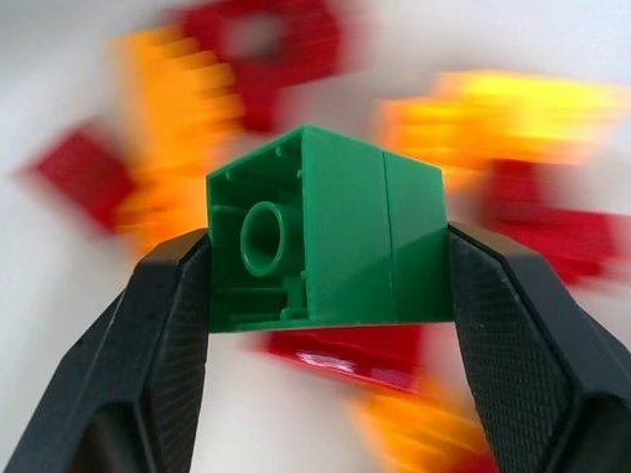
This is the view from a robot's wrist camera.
Query: Teleop here, how wide is the green block so I can set the jaws? Reply in plain English.
Result: From the image, the width of the green block is estimated at 2.0 in.
Query: the depth at the green block? Reply in plain English.
Result: Seen from the camera, the green block lies at a depth of 3.3 in.
